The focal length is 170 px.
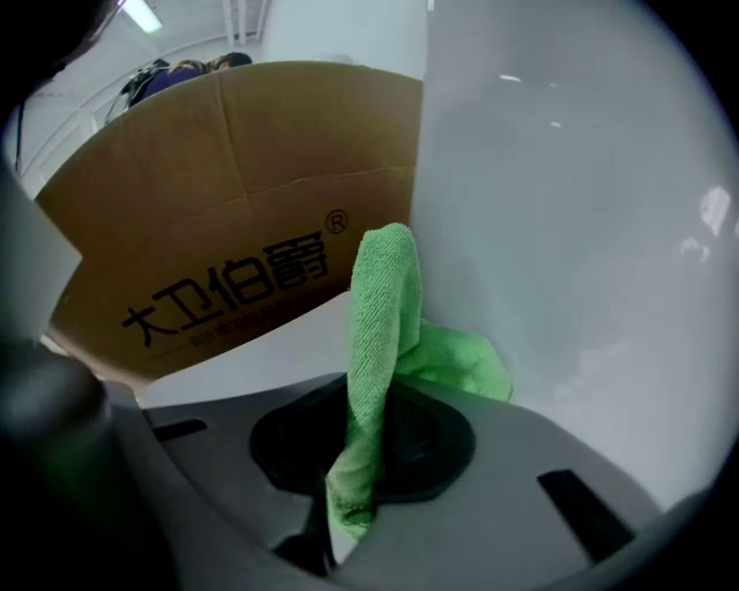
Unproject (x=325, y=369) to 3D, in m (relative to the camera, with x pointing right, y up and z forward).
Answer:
(-0.035, -0.062, 0.126)

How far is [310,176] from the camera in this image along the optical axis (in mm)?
168

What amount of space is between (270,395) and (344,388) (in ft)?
0.12

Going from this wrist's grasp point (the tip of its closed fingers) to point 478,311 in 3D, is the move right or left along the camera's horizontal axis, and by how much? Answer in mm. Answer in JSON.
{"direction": "right", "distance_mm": 80}

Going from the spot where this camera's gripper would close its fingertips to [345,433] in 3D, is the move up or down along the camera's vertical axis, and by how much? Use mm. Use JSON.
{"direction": "down", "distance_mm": 29}

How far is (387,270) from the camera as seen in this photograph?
3.35 inches

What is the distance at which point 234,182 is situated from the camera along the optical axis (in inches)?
5.17

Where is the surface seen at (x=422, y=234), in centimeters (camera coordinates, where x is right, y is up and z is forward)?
(4.0, 4.3, 12.8)

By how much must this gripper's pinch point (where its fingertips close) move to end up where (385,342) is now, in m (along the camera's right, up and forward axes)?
(0.015, 0.027, -0.022)

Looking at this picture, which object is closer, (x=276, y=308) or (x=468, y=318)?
(x=468, y=318)

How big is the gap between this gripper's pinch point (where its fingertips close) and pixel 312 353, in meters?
0.05

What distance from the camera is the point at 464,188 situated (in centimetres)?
8.5

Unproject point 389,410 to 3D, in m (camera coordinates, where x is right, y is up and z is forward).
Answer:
(0.011, -0.065, 0.083)

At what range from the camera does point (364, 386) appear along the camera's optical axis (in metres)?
0.08

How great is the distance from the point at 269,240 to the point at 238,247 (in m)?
0.04

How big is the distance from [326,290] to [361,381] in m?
0.22

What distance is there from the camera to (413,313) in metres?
0.10

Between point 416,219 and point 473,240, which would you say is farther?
point 416,219

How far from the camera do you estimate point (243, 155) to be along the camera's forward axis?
11.9 cm

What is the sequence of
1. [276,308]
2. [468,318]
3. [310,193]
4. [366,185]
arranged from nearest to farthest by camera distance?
1. [468,318]
2. [310,193]
3. [366,185]
4. [276,308]

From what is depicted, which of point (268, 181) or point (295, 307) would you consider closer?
point (268, 181)

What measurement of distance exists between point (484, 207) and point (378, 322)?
0.276 ft

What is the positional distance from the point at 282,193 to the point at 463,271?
19.3cm

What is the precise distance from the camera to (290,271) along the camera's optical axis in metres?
0.23

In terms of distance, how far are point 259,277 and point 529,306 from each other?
0.901ft

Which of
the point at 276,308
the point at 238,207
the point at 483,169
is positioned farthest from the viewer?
the point at 276,308

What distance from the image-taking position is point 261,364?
0.13 meters
